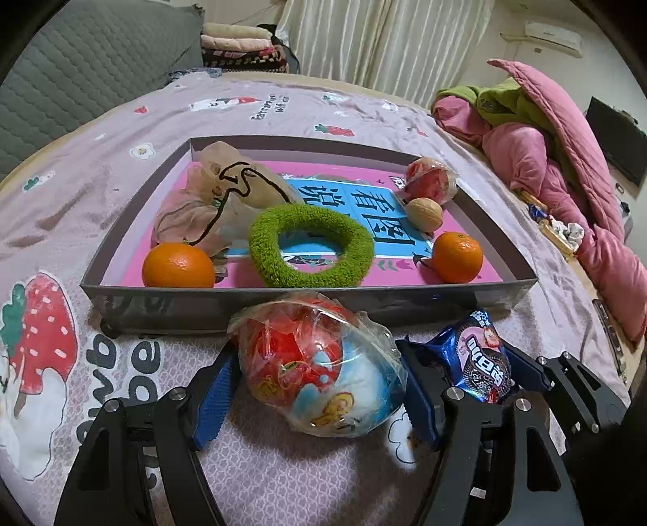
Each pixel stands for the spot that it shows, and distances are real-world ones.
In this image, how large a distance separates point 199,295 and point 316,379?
0.186 ft

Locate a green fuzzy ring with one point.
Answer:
(311,247)

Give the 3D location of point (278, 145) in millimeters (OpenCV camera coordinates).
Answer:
(-48, -153, 258)

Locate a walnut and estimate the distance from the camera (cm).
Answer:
(425, 215), 18.9 cm

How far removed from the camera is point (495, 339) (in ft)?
0.37

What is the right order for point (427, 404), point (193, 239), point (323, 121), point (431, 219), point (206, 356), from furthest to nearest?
point (323, 121), point (431, 219), point (193, 239), point (206, 356), point (427, 404)

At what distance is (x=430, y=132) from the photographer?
55.9 cm

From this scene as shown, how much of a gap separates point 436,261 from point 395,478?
137 millimetres

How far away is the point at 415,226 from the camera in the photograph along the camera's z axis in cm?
20.3

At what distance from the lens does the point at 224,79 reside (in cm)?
66.0

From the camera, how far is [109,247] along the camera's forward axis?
0.347 ft

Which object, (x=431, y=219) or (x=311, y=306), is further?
(x=431, y=219)

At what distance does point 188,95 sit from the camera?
0.46 m

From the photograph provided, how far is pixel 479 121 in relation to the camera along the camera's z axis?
2.152ft

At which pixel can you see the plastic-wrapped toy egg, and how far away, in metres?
[320, 368], 0.077 metres

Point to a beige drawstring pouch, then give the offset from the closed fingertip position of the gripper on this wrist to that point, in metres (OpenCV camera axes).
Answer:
[218, 194], offset (-0.062, -0.086, 0.010)

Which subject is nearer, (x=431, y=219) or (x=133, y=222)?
(x=133, y=222)

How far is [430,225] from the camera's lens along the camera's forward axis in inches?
7.59

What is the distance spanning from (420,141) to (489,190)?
19.2 cm

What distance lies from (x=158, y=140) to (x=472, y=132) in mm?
953

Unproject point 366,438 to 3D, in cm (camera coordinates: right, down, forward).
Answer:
(2.2, 7.6, 9.9)
